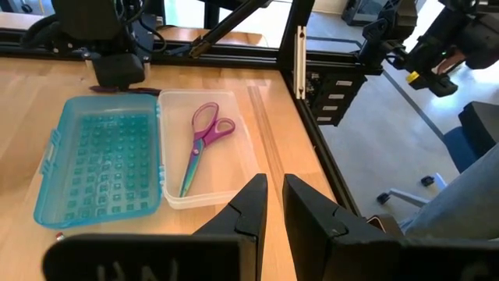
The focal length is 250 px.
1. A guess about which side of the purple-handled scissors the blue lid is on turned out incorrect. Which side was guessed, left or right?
Right
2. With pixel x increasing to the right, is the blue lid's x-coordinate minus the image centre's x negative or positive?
Negative
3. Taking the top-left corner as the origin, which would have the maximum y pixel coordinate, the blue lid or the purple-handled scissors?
The blue lid
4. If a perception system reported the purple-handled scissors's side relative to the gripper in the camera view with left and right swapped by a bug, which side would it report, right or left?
Right
